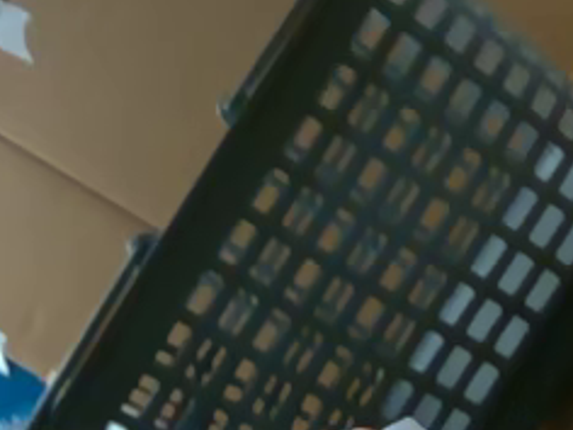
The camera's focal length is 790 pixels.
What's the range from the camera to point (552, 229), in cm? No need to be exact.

I'd estimate 48 cm.

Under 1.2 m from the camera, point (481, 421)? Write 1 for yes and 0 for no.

1

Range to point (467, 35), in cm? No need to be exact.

47 cm or so.

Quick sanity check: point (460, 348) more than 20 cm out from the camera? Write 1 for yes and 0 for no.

1

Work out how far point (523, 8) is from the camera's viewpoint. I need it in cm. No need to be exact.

It's about 90 cm away.

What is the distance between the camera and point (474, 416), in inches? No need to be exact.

20 in.

